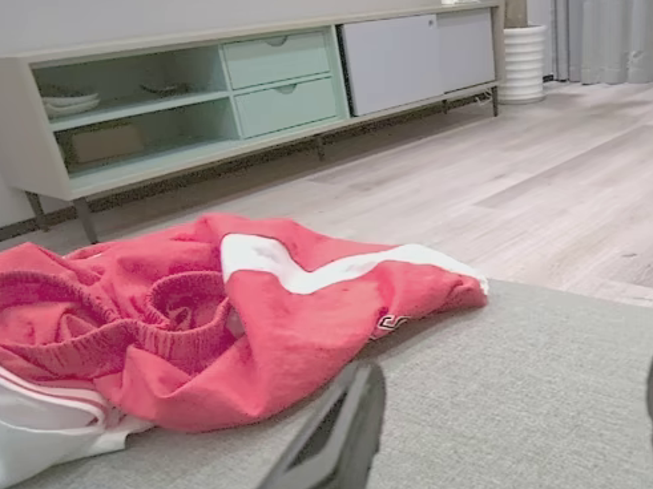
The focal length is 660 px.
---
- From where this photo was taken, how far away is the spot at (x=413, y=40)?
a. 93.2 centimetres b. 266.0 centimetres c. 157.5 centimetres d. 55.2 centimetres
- b
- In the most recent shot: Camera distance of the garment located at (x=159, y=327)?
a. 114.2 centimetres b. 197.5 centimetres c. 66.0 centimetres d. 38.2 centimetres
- d
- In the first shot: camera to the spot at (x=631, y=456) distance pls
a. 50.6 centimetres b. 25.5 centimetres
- b
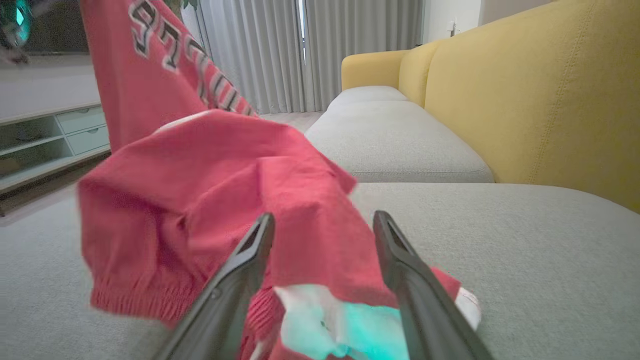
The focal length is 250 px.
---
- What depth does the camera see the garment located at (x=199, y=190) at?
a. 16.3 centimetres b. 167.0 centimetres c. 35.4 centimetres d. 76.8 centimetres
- a
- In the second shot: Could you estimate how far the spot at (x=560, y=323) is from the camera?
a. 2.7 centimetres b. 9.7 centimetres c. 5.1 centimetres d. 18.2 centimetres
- d
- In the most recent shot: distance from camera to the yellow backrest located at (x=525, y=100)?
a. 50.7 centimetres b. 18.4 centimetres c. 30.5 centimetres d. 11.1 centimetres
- a
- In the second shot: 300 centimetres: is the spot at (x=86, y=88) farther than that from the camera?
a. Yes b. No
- b
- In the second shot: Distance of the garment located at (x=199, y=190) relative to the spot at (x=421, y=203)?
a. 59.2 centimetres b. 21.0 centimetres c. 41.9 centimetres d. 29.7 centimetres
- d
